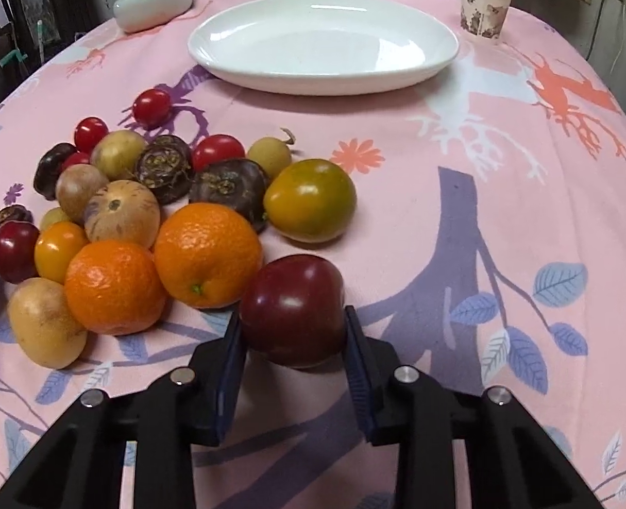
Please tell me the depth of the spot at (255, 315) as seen from the camera. Report lengths in mm.
Answer: ~100 mm
Taking 48 mm as the threshold, is the dark red plum seen at (292, 308) beyond it from the camera? (yes/no)
Answer: yes
how far is the spot at (175, 409) from the spot at (70, 207) in real life
Report lengths in mm.
Answer: ~146 mm
Taking 270 mm as the threshold, is the green-orange tomato seen at (310, 200) beyond it from the camera? (yes/no)
Answer: no
How far is the spot at (374, 208) to the paper cup seen at (485, 9) in mm?
Answer: ~324 mm
